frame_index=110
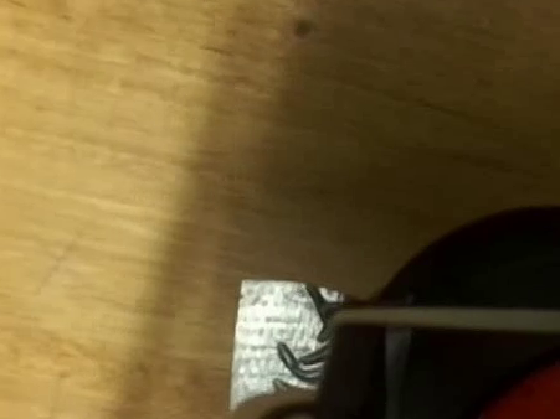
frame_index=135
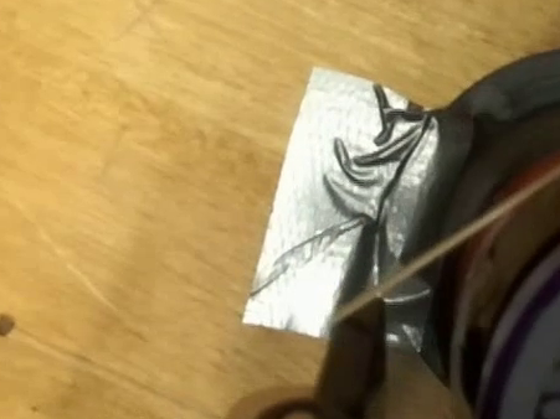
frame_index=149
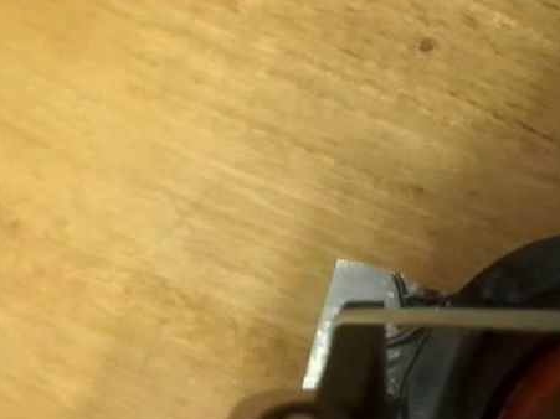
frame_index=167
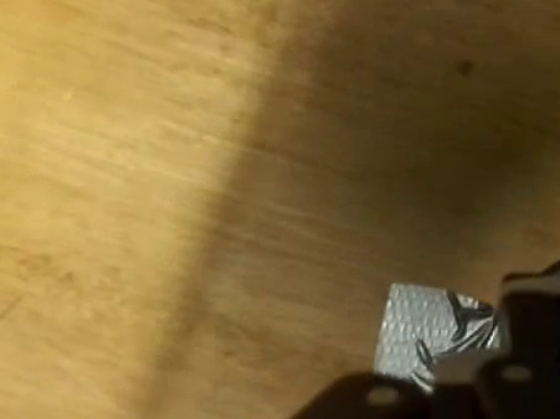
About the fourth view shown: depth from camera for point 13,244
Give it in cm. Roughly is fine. 27 cm or so.
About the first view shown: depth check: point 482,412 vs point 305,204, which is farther It would be point 305,204.
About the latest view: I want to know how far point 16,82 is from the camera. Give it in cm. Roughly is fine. About 26 cm.
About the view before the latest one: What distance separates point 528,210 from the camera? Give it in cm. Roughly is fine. Point 528,210 sits about 25 cm away.
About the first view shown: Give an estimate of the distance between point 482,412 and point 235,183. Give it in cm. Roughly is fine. 9 cm
